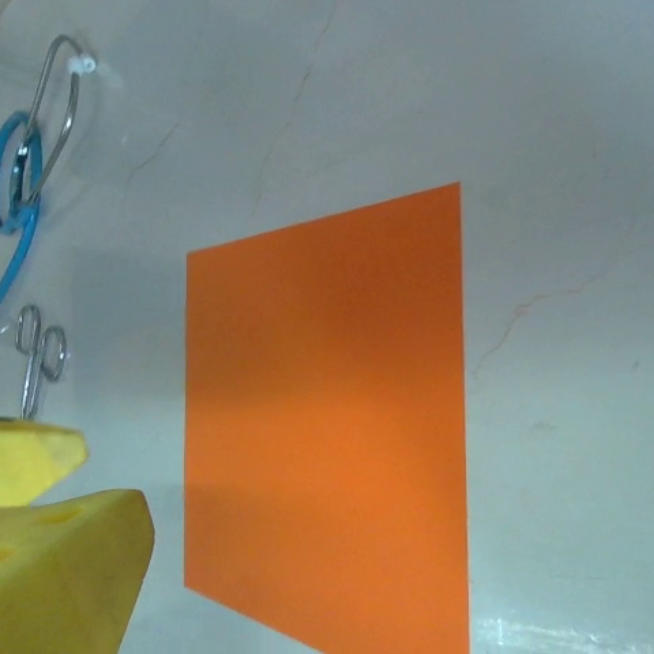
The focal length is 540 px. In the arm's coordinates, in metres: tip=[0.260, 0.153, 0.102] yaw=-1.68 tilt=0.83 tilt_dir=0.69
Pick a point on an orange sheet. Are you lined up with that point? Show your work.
Orange sheet: at (324, 450)
Spot straight below the gripper: (597, 454)
Offset right in the image ≈ -0.123 m
Offset up in the image ≈ -0.010 m
Image right, in the arm's axes = (cos(yaw), sin(yaw)) = (cos(-1.68), sin(-1.68)) = (-0.109, -0.994)
Image up, in the arm's axes = (-sin(yaw), cos(yaw)) = (0.994, -0.109)
Move = offset right × image right + offset up × image up = -0.123 × (-0.109, -0.994) + (-0.010) × (0.994, -0.109) = (0.003, 0.123) m
Goal = tip + move = (0.260, 0.153) + (0.003, 0.123) = (0.263, 0.276) m
Length of the move = √(0.003² + 0.123²) = 0.123 m
Lined up (within 0.02 m)? 0.123 ≥ 0.02, so no
